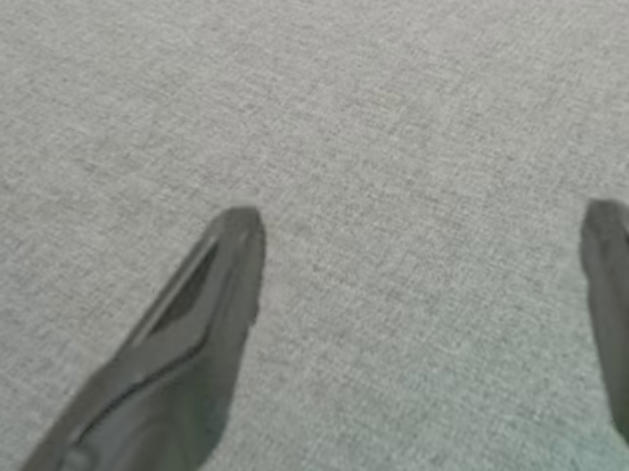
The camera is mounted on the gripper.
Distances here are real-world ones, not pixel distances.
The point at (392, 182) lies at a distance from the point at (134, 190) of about 0.060m.
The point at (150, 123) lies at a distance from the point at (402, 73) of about 0.068m.
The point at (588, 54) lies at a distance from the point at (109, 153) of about 0.134m.
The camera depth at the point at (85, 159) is 0.197m.
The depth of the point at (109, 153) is 0.198m.
